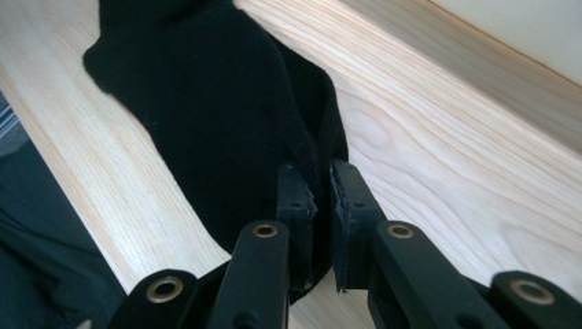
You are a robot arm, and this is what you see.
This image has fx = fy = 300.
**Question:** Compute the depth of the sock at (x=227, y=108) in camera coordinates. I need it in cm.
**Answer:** 13.7 cm from the camera.

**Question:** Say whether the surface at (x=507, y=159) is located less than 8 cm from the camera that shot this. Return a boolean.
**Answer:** False

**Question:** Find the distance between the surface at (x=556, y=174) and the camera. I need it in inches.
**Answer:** Somewhere near 4.5 in.

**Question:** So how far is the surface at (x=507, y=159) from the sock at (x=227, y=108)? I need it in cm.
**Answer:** 12.0 cm

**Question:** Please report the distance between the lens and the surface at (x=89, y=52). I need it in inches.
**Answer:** It's roughly 7.1 in from the lens.

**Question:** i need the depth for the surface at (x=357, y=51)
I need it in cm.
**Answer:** About 14.8 cm from the camera.

